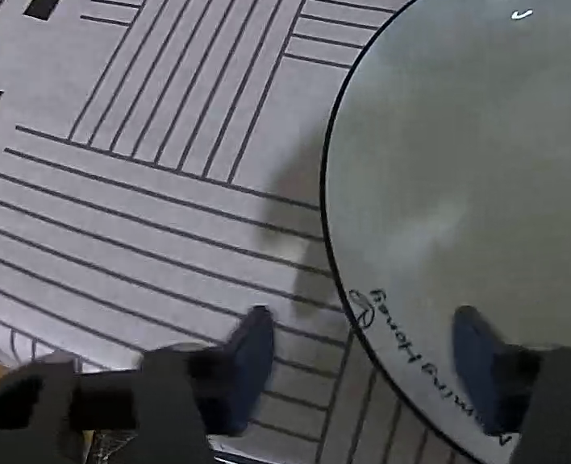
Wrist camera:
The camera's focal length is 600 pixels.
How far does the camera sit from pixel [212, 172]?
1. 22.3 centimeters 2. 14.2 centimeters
1
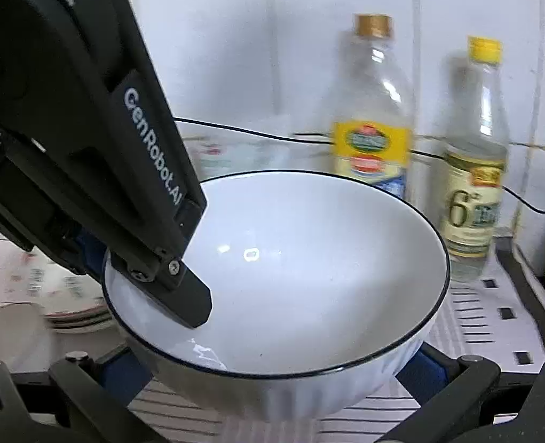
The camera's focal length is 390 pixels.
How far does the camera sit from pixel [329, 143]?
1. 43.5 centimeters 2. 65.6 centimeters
1
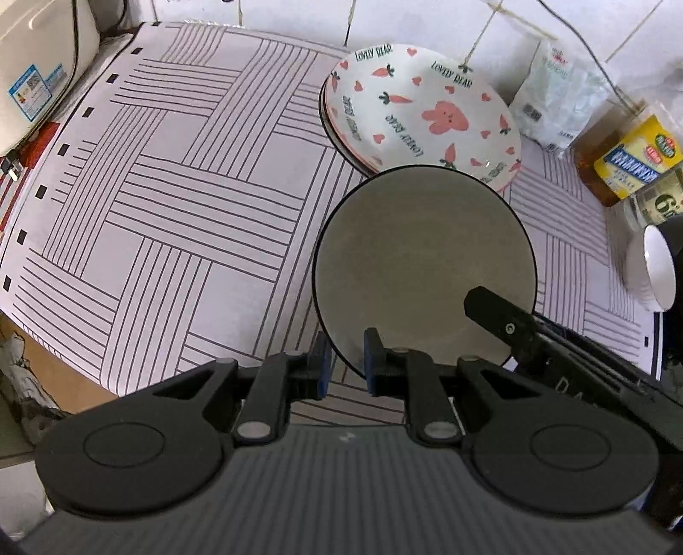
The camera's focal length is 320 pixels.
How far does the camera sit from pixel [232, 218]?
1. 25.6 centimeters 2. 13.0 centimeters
1
